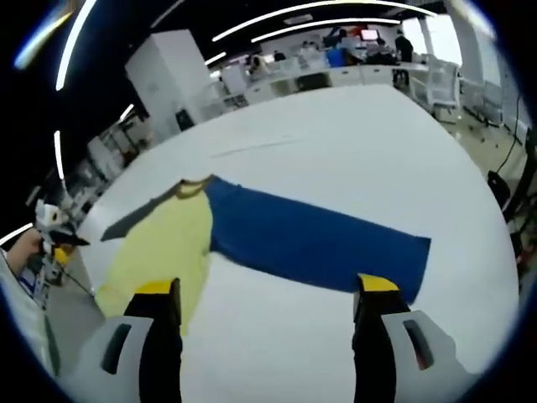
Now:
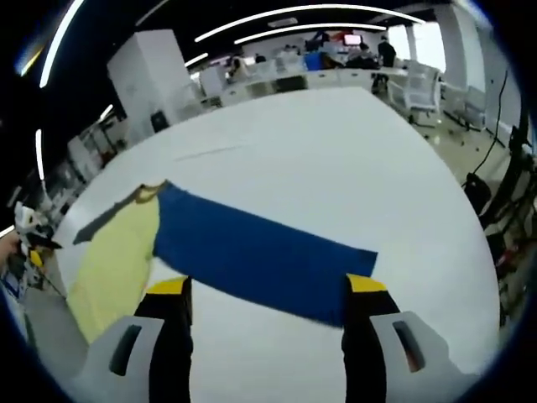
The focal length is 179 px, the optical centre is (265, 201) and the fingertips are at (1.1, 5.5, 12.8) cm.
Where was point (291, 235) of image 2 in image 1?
[351, 225]
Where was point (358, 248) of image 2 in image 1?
[416, 236]
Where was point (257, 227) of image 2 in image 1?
[316, 217]
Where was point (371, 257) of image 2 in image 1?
[426, 243]
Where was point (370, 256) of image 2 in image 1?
[425, 243]
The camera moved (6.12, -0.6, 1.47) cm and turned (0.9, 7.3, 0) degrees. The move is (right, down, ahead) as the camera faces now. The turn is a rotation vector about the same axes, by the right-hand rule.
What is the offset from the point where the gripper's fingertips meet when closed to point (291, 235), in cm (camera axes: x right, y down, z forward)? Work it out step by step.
In image 1: (351, 225)
Lens distortion: too large to triangulate
Depth ≈ 21.1 cm
Right of the camera = (x − centre x) × depth ÷ focal length = (291 − 265) × 21.1 ÷ 179 = 3.1 cm
Down from the camera = (y − centre y) × depth ÷ focal length = (235 − 201) × 21.1 ÷ 179 = 4.0 cm
Offset = (right, down, depth) − fingertips = (3.1, 4.0, 21.1) − (1.1, 5.5, 12.8) = (2.0, -1.5, 8.3) cm
Between the fingers? no
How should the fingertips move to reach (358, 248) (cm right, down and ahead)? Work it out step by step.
In image 1: (416, 236)
Lens distortion: too large to triangulate
Depth ≈ 17.1 cm
Right of the camera ≈ 10.1 cm
Down from the camera ≈ 5.2 cm
Offset = (right, down, depth) − fingertips = (10.1, 5.2, 17.1) − (1.1, 5.5, 12.8) = (9.0, -0.3, 4.3) cm
Between the fingers? no
